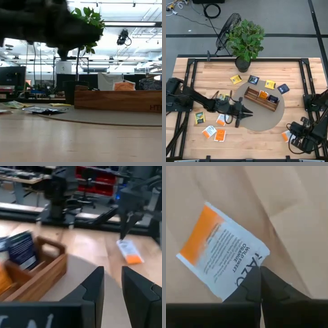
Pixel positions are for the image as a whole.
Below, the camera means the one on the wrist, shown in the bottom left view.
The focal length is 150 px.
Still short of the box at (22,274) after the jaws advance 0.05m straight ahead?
yes
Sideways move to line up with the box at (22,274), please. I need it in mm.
134mm to the left
